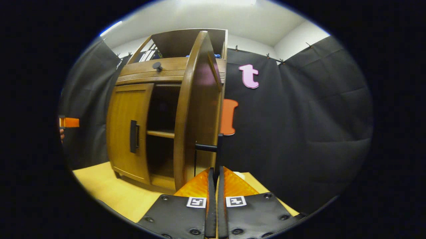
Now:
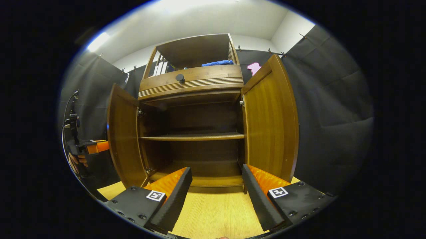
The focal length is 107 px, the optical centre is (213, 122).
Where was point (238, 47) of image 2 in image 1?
[235, 47]
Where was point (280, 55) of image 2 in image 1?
[278, 62]
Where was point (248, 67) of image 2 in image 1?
[240, 67]
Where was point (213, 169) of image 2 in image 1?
hidden
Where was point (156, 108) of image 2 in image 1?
hidden
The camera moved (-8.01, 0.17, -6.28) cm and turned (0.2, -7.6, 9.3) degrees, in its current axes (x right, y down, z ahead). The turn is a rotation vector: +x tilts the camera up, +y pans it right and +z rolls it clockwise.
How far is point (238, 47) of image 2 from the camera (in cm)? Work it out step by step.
Match in image 1: (235, 47)
Lens distortion: too large to triangulate
Depth by eye ≈ 99.0 cm
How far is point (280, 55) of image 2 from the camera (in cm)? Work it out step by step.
Match in image 1: (278, 62)
Lens distortion: too large to triangulate
Depth by eye ≈ 92.4 cm
